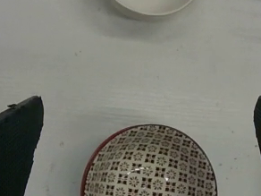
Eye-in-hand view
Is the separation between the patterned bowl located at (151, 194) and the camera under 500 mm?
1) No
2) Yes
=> 2
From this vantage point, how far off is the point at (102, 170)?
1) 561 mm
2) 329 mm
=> 2
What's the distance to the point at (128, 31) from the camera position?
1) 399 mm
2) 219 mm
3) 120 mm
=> 1
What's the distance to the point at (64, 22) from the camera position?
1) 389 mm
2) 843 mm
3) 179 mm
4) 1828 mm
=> 1
